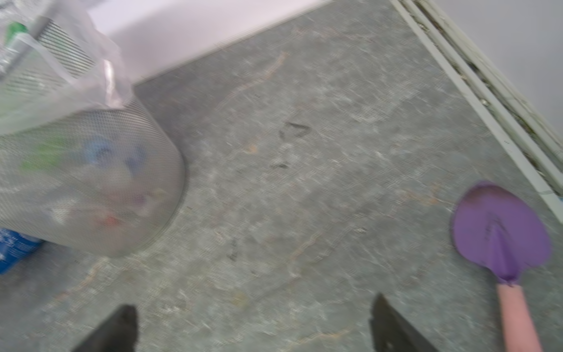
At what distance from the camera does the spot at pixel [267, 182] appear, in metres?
0.414
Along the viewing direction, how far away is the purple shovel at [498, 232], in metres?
0.292
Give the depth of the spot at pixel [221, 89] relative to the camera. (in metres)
0.546
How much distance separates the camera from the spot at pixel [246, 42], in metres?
0.601
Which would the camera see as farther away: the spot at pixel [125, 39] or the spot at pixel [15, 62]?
spot at pixel [125, 39]
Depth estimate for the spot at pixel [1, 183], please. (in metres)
0.233
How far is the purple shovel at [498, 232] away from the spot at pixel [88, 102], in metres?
0.417
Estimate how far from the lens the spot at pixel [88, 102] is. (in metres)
0.251
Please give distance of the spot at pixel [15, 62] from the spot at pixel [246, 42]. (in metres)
0.468
